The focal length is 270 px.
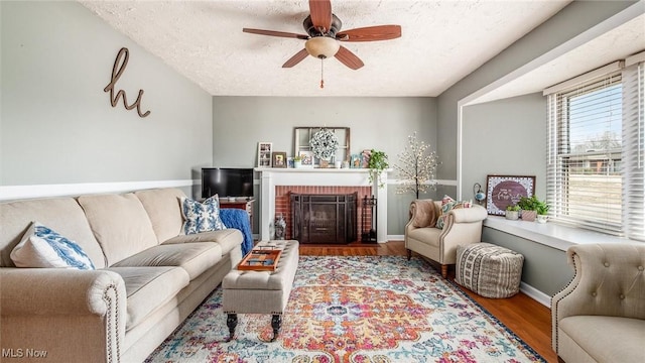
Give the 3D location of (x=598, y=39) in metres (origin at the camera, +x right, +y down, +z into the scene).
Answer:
(1.97, -1.01, 1.94)

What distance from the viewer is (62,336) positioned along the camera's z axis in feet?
4.16

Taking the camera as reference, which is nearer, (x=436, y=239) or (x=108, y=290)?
(x=108, y=290)

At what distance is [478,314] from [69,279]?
2.78 metres

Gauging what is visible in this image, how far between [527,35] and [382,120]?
242cm

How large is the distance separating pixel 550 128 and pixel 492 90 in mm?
753

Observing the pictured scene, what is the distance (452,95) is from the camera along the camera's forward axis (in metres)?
4.20

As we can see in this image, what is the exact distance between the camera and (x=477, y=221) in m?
3.17

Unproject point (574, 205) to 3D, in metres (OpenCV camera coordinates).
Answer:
(2.57, 0.24, 2.76)

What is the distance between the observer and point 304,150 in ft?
15.8

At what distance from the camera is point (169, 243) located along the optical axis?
2.61m

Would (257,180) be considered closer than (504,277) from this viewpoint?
No

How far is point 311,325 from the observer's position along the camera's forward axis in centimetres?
212

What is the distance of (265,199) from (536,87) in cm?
394

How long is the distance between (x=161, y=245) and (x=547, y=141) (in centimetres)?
418

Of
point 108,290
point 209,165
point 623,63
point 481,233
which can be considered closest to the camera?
point 108,290

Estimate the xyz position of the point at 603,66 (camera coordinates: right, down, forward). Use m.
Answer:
(2.48, -1.02, 2.40)

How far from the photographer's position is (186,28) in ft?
8.34

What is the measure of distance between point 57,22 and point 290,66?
184cm

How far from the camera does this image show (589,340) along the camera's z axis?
4.21 feet

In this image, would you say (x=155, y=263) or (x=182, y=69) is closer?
(x=155, y=263)

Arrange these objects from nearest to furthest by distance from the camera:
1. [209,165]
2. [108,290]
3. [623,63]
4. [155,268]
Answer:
[108,290] < [155,268] < [623,63] < [209,165]

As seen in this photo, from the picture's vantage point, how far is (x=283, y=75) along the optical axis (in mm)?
3719
